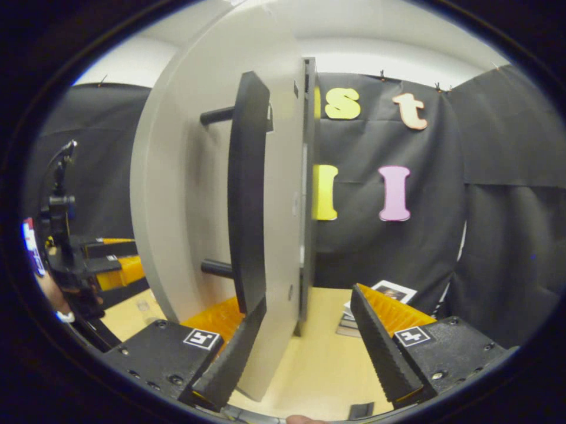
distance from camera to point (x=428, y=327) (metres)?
~0.054 metres
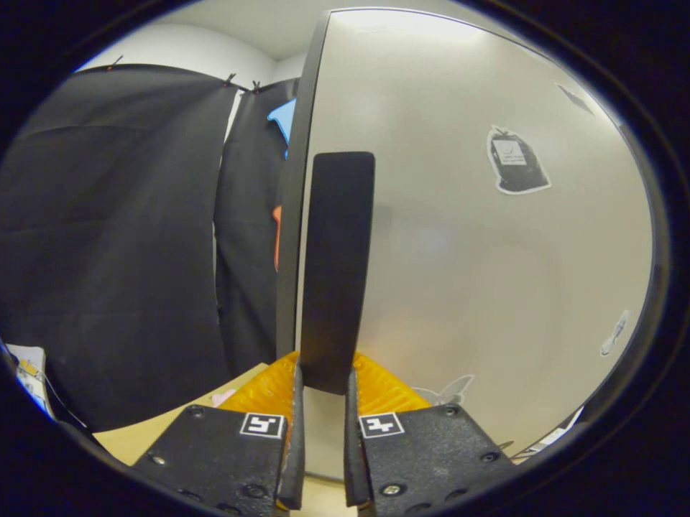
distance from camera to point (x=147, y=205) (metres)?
~0.559 metres
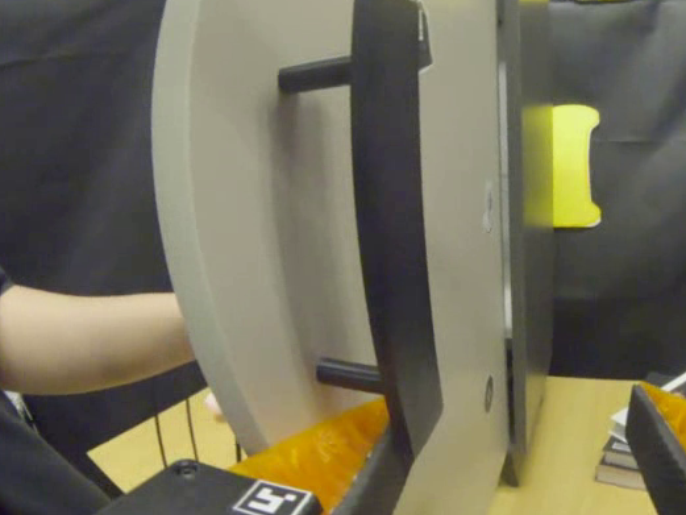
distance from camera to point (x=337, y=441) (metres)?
~0.119 metres
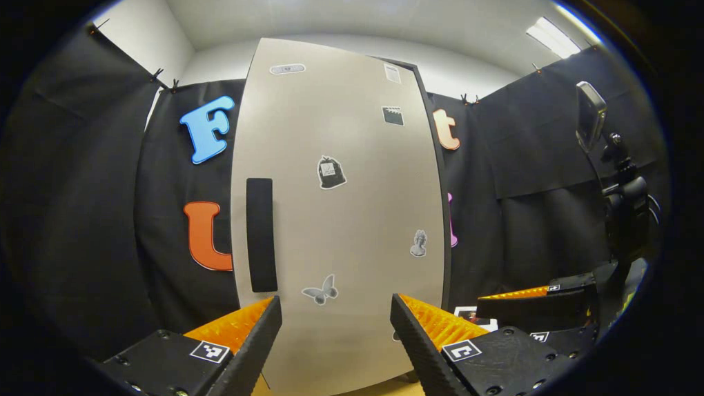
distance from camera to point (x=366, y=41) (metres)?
~1.342 metres
